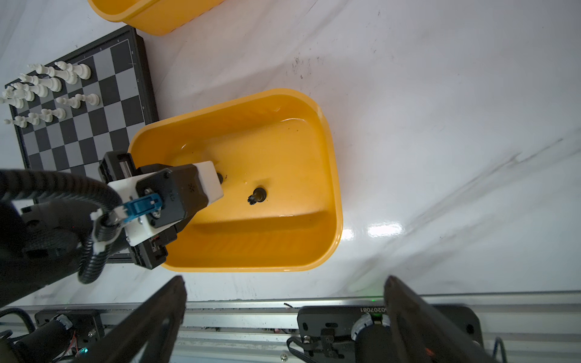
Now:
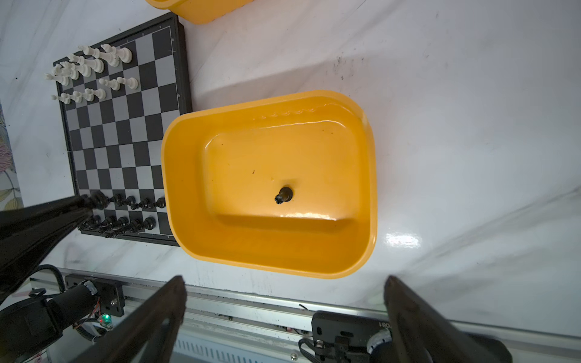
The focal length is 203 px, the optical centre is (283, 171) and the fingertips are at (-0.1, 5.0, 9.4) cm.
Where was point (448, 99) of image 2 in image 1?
[398, 88]
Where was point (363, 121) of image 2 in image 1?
[319, 115]
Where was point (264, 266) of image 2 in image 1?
[244, 268]
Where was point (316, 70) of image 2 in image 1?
[276, 71]
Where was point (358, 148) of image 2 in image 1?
[322, 142]
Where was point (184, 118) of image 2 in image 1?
[148, 128]
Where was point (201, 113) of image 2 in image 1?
[167, 121]
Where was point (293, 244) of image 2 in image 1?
[271, 243]
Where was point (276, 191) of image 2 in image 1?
[249, 193]
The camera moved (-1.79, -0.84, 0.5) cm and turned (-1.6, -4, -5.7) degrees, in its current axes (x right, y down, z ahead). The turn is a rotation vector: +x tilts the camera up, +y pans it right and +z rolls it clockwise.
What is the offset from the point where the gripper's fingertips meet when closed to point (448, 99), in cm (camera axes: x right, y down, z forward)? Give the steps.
In image 1: (398, 88)
Lens distortion: small, but non-square pixels can throw off triangulation
Depth by eye ≈ 19.7 cm
Right of the camera ≈ 16.2 cm
Down from the camera ≈ -6.6 cm
From the fingertips = (right, down, depth) - fingertips = (16.2, -6.6, 19.7) - (-0.1, 5.0, 9.4) = (16.3, -11.6, 10.3) cm
Between the fingers? no
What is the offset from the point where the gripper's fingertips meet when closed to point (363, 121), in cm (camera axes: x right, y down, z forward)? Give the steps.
In image 1: (319, 115)
Lens distortion: small
Corrected for the turn = (319, 115) rotated by (1.6, 4, 5.7) degrees = (340, 113)
Disparity in x = 340 - 363 = -23 px
Pixels from centre = 340 - 283 = 57 px
Depth = (focal length · move right - pixels from centre · move ahead) / disparity = (203 · (-1.79) - 57 · 0.5) / (-23) = (-363.37 - 28.5) / (-23) = -391.87 / (-23) = 17.0 cm
Right of the camera ≈ 6.7 cm
Down from the camera ≈ -3.9 cm
From the fingertips = (right, down, depth) - fingertips = (6.7, -3.9, 17.0) - (-0.1, 5.0, 9.4) = (6.8, -8.9, 7.6) cm
Between the fingers? no
